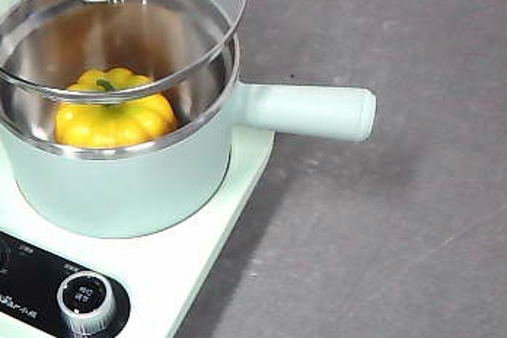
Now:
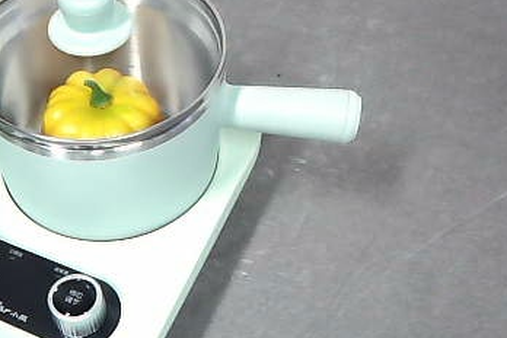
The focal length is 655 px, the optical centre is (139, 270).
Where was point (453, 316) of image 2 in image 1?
[464, 321]
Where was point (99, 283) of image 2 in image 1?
[109, 281]
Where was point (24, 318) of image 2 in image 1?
[33, 314]
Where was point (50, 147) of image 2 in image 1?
[62, 144]
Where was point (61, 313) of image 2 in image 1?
[71, 310]
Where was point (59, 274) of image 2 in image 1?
[69, 271]
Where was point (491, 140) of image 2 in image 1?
[506, 144]
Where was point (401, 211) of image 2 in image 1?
[413, 215]
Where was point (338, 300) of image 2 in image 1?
[348, 303]
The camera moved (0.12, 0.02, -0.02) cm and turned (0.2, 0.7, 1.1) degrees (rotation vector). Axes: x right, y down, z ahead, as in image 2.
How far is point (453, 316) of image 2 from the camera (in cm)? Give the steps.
In image 1: (464, 321)
Lens distortion: small
With the camera's turn undone = (464, 321) rotated by (-0.2, -0.7, -1.1) degrees = (455, 317)
Disparity in x = 455 - 453 = 2 px, too small to triangulate
Depth ≈ 44.4 cm
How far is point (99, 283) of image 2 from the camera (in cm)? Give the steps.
In image 1: (109, 281)
Lens distortion: small
With the camera's turn undone = (109, 281) rotated by (-0.2, -0.7, -1.1) degrees = (101, 284)
Disparity in x = 101 - 99 = 2 px, too small to triangulate
Depth ≈ 40.7 cm
